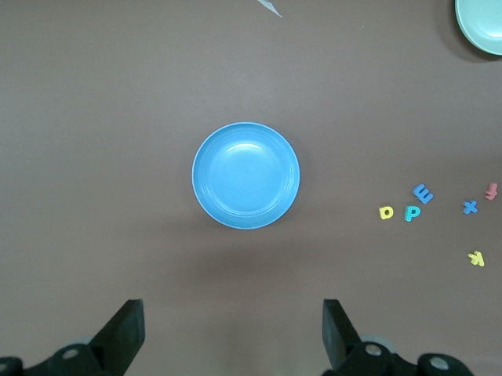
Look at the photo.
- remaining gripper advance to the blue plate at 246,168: 41 centimeters
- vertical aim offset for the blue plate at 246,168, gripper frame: 7 centimeters up
